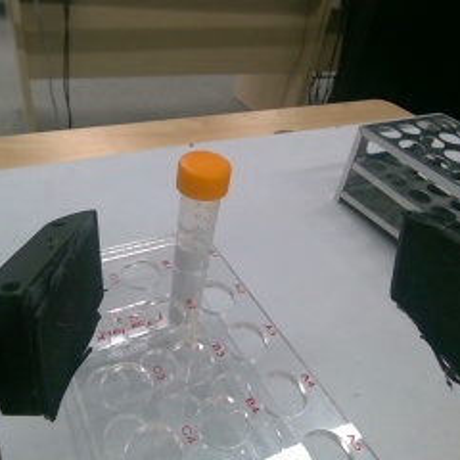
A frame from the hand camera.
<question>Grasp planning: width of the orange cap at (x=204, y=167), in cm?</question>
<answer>about 2.0 centimeters</answer>
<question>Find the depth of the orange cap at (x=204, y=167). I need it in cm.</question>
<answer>about 15.8 centimeters</answer>
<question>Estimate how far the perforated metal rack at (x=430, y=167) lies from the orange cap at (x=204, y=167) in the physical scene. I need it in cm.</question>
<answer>about 20.7 centimeters</answer>
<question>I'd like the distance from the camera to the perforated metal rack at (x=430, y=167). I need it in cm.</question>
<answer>about 29.0 centimeters</answer>
